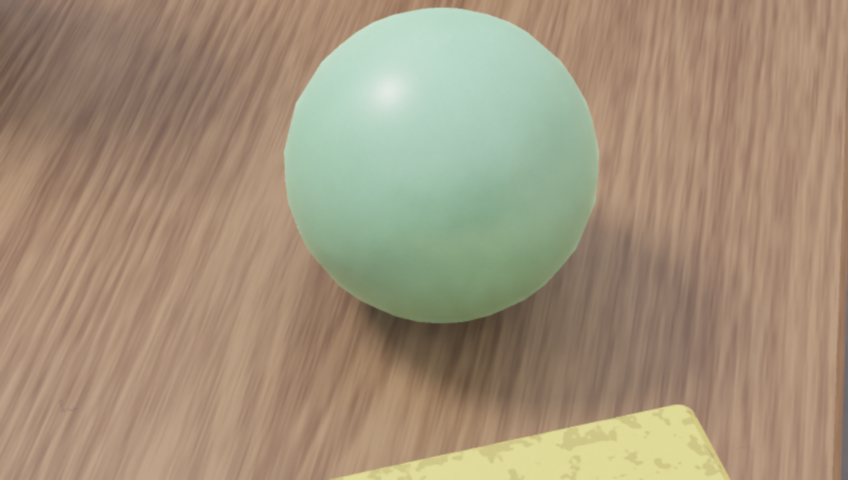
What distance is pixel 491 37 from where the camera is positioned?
37.8 cm

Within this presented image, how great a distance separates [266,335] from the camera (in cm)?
40.7

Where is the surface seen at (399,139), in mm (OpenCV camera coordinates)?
(-5, -20, 366)

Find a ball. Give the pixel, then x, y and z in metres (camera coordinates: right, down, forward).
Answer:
(441, 165), at (0.003, -0.015, 0.365)

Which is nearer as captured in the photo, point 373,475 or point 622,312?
point 373,475

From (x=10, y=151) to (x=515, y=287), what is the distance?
14.1cm

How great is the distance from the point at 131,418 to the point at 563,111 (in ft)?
0.359

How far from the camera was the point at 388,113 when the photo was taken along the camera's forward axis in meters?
0.368

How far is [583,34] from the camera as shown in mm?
491

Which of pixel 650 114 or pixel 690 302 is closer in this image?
pixel 690 302

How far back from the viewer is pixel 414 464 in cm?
34.8

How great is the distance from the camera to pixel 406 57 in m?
0.373

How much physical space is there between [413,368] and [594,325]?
42mm

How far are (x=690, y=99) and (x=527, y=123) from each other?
0.366ft

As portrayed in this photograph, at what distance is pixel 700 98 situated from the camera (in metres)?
0.471

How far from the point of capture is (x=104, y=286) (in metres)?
0.418

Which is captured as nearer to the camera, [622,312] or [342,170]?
[342,170]

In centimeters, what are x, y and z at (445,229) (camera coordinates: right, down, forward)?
(0.4, -0.2, 36.8)
